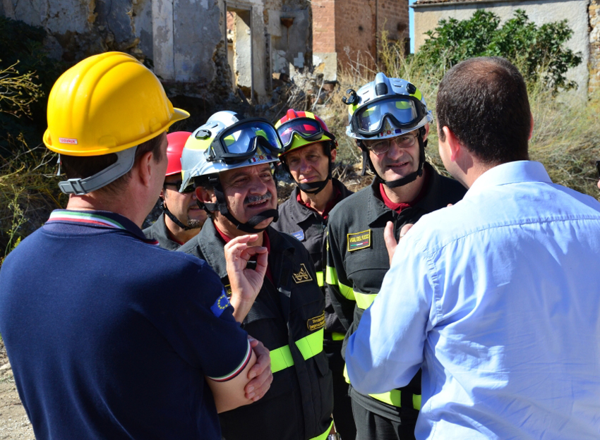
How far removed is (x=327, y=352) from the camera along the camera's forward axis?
149 inches

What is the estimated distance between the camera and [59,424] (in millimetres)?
1516

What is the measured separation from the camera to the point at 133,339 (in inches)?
56.9

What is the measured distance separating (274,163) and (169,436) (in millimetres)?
1676

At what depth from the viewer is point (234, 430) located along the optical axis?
2.36 metres

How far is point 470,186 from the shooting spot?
1793 mm

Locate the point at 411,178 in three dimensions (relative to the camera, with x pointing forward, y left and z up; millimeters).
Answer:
(3166, -665, 247)

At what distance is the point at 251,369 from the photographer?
1.69m

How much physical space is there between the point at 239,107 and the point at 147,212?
1318cm

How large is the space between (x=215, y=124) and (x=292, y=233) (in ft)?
5.07

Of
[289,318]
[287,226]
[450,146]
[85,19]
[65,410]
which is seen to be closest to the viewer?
[65,410]

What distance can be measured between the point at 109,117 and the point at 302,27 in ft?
55.9

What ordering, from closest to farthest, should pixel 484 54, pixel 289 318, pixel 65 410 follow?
pixel 65 410 < pixel 289 318 < pixel 484 54

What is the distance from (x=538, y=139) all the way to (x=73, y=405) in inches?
442

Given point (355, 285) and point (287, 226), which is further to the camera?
point (287, 226)

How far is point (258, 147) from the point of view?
8.91 feet

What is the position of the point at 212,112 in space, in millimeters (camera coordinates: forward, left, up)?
(13641, 2246, 2773)

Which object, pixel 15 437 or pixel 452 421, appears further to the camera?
pixel 15 437

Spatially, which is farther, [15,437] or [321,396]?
[15,437]

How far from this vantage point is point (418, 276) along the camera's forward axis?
1.66 metres

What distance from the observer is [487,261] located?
1578 mm

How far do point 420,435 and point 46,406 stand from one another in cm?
118

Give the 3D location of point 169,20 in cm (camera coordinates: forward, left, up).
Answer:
(1312, 323, 494)
